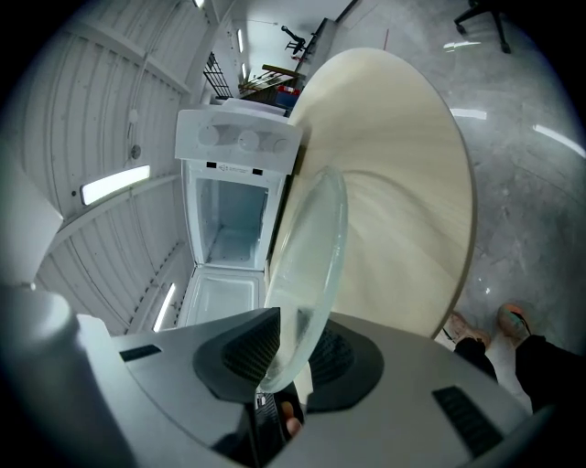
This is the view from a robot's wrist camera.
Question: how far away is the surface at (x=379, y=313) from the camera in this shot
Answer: 7.7 centimetres

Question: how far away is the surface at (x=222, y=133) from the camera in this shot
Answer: 19.2 centimetres

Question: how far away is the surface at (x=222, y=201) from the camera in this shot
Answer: 53.1 centimetres

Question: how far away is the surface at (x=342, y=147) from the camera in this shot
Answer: 13.6 centimetres

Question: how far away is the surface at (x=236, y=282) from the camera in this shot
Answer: 41.7 centimetres

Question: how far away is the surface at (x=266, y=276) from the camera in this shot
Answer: 45.2 centimetres

